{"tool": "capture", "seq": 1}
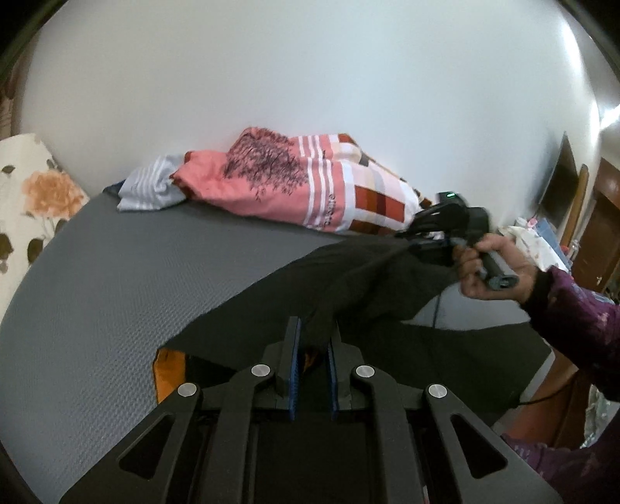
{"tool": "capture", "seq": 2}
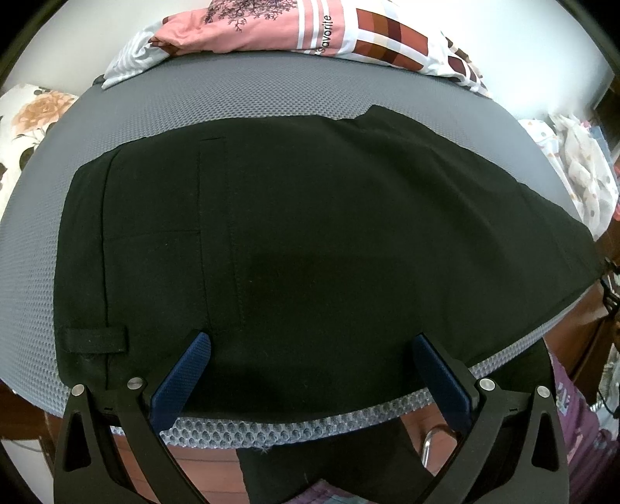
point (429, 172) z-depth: 17.0 cm
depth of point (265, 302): 11.6 cm
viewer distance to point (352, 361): 11.3 cm
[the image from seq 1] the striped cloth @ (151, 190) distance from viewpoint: 37.1 cm
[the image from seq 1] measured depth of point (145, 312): 22.7 cm
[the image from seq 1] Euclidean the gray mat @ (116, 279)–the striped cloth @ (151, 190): 21.3 cm
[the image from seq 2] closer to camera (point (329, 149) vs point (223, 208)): point (223, 208)
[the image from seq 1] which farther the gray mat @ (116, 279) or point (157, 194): point (157, 194)
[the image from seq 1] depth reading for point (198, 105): 42.2 cm
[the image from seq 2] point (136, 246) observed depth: 10.6 cm
